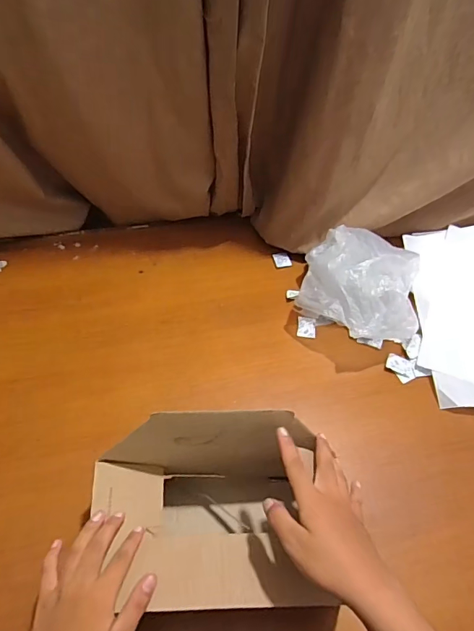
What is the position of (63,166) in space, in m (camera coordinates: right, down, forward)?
(-0.280, -0.240, 0.709)

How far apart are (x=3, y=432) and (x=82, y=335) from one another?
176 millimetres

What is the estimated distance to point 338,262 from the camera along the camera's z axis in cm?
66.4

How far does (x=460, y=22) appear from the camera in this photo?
0.571 m

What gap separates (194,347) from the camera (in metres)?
0.687

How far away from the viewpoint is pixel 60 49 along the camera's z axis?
536mm

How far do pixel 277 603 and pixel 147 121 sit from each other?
623mm

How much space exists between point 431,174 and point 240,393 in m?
0.490

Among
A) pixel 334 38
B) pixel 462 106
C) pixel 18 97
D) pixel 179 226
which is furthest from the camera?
pixel 179 226

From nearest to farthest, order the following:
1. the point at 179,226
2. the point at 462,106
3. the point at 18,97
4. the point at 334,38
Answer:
the point at 334,38, the point at 18,97, the point at 462,106, the point at 179,226

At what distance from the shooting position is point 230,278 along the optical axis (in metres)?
0.770

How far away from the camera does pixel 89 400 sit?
0.639 m

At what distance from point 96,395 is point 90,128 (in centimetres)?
38.9

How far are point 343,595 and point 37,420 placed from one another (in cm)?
45.3

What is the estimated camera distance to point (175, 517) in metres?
0.538

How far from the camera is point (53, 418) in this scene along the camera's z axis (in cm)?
61.7

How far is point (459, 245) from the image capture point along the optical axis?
0.965 meters

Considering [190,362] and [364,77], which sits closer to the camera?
[364,77]

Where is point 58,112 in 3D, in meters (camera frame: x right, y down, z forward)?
(-0.249, -0.283, 0.613)

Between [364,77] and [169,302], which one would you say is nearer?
[364,77]

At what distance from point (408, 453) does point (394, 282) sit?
0.799 feet

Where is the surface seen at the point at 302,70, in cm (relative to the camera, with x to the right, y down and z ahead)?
(8.9, -33.5, 60.2)

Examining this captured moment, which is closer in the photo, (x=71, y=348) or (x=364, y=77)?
(x=364, y=77)
